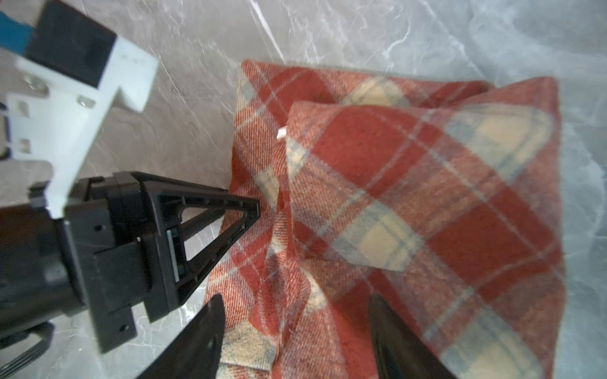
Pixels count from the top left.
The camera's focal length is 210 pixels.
L/R offset from the gripper to the cloth at <410, 196>	right 68 millimeters
forward reach from the jaw tips to the cloth at <410, 196>	46 millimeters
the cloth at <410, 196> vertical misalignment, end effector frame	up 25 millimeters
